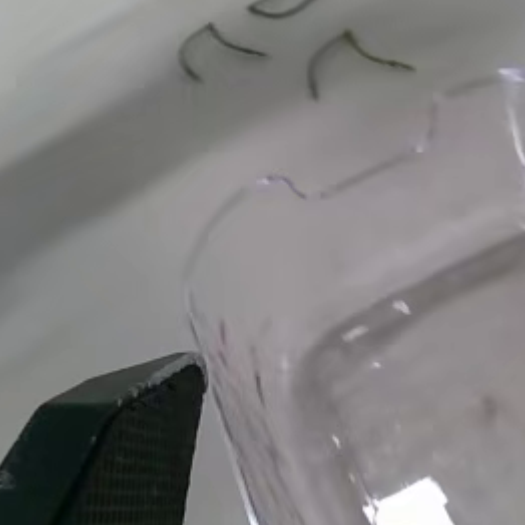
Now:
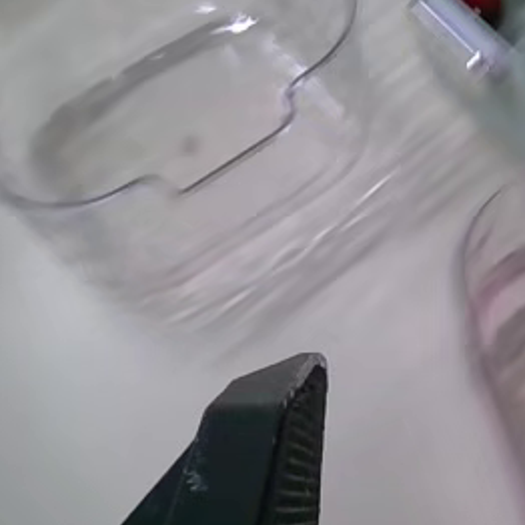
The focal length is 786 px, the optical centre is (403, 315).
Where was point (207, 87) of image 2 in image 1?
[514, 325]
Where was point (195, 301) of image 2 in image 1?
out of view
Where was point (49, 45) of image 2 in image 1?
[328, 241]
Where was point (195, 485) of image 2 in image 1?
on the gripper
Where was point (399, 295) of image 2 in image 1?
out of view
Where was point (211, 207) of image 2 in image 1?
[515, 507]
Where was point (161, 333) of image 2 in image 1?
out of view
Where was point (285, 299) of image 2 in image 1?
out of view
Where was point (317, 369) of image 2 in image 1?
on the gripper
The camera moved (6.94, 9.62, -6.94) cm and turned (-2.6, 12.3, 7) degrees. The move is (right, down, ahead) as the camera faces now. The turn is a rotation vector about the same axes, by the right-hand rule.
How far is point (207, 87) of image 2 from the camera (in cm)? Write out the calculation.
Match in image 1: (514, 325)
Lens distortion: small
Corrected for the turn = (514, 325) rotated by (2.6, -12.3, -7) degrees = (343, 286)
Disparity in y = 286 - 87 = 199 px
Pixels from centre = 286 - 315 = -29 px
Depth = (focal length · move down - pixels from centre · move ahead) / disparity = (786 · 9.62 - (-29) · (-6.94)) / 199 = (7561.32 - 201.26) / 199 = 7360.06 / 199 = 37.0 cm
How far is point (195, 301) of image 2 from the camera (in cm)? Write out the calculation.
Match in image 1: out of view, so can't triangulate
Depth by eye ≈ 31.1 cm
